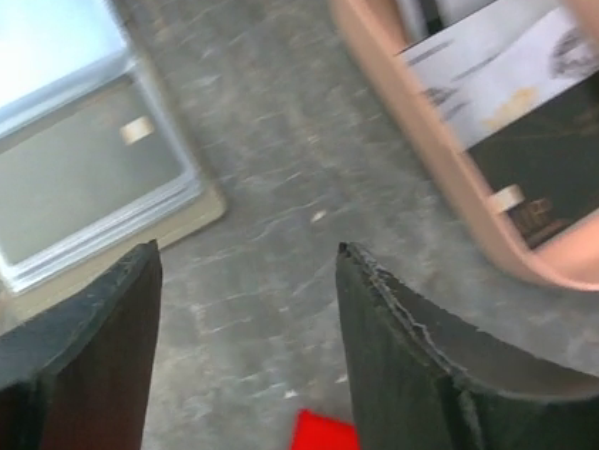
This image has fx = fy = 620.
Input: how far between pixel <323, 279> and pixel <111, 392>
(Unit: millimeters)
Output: 190 millimeters
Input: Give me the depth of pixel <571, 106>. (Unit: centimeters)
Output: 28.0 centimeters
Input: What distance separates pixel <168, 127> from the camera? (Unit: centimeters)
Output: 26.5 centimeters
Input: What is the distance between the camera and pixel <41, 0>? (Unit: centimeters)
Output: 26.6 centimeters
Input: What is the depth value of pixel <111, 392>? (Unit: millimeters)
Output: 95 millimeters
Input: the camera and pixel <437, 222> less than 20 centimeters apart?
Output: no
